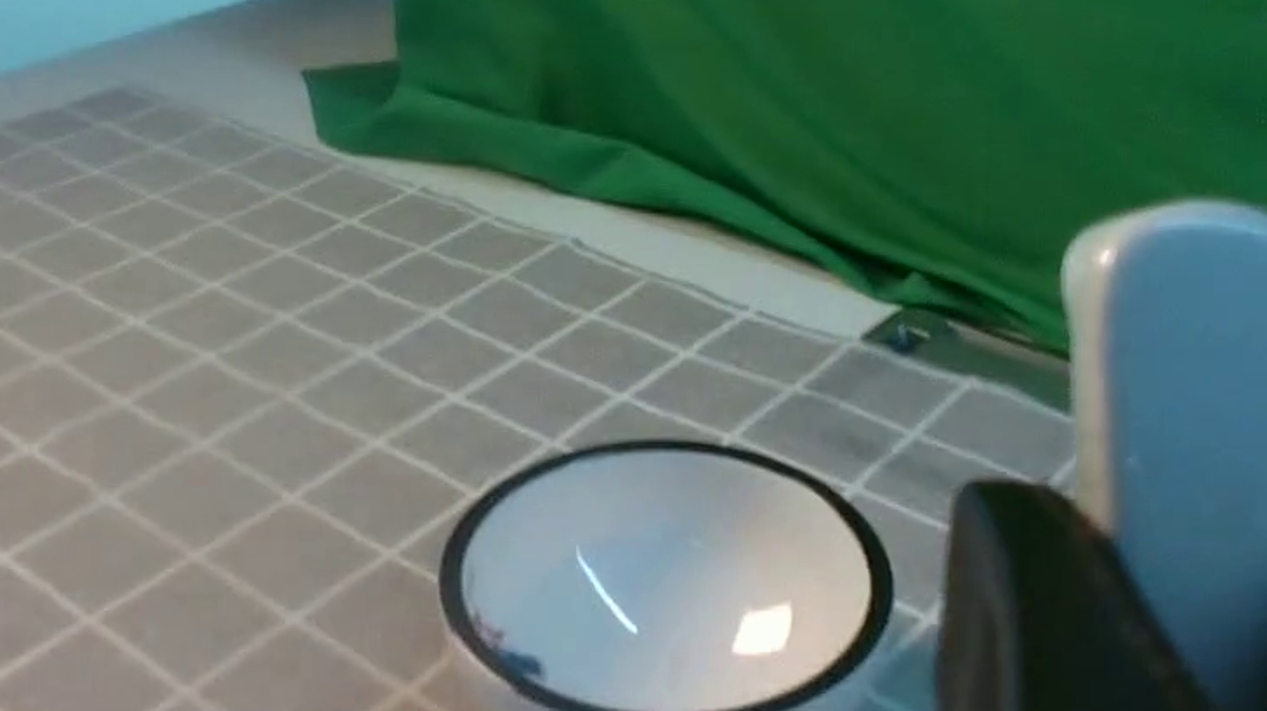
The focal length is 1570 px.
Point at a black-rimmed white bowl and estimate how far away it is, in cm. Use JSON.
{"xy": [667, 585], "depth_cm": 43.3}
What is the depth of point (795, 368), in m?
0.580
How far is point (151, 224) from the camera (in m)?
0.711
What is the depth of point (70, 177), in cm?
75.9
